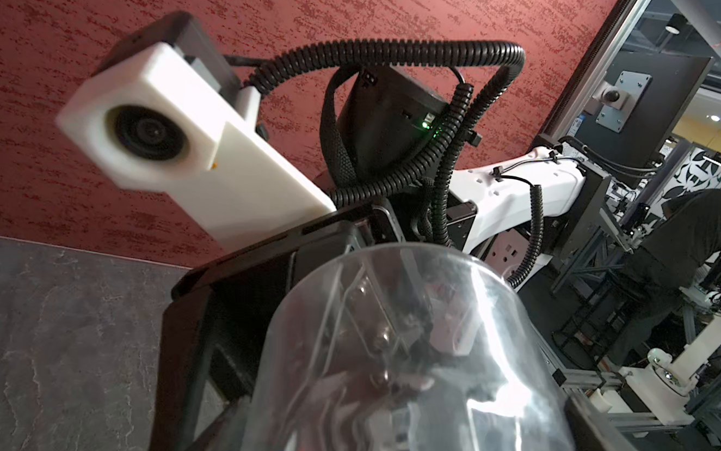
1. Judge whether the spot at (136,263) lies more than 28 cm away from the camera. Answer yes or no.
yes
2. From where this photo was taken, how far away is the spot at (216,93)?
12.1 cm
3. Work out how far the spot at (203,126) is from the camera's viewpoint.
11.4 cm
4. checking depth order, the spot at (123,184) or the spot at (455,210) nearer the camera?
the spot at (123,184)
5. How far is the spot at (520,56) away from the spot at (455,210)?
13.1 cm
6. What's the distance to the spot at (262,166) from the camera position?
13.6 cm
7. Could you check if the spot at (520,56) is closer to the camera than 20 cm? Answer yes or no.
yes
